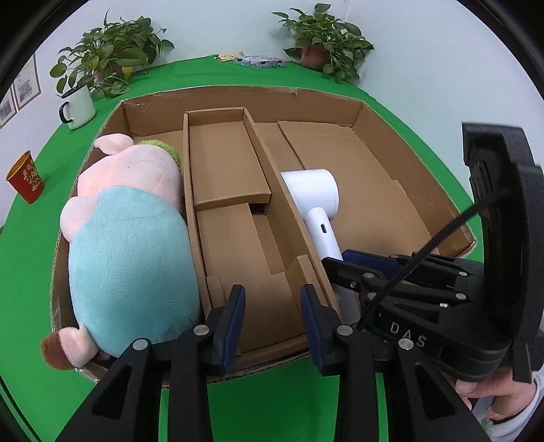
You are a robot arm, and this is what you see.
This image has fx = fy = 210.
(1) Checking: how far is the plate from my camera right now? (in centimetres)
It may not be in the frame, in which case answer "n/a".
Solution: n/a
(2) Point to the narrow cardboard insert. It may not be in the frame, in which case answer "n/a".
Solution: (224, 163)
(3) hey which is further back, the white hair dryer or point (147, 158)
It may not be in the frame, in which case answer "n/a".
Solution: white hair dryer
